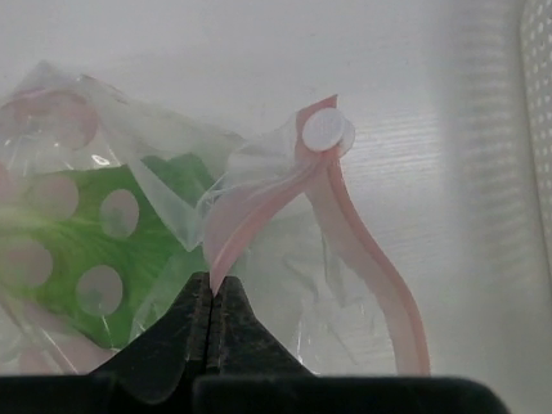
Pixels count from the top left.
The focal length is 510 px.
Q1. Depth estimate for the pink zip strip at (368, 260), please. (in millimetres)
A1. The camera sees the pink zip strip at (368, 260) at a depth of 364 millimetres.

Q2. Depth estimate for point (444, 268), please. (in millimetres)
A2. The camera sees point (444, 268) at a depth of 372 millimetres.

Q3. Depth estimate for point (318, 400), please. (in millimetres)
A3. The camera sees point (318, 400) at a depth of 33 millimetres.

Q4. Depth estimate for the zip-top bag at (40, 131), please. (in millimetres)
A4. The camera sees the zip-top bag at (40, 131) at a depth of 340 millimetres.

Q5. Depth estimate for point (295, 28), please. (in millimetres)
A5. The camera sees point (295, 28) at a depth of 363 millimetres.

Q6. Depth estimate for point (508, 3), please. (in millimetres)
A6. The camera sees point (508, 3) at a depth of 380 millimetres.

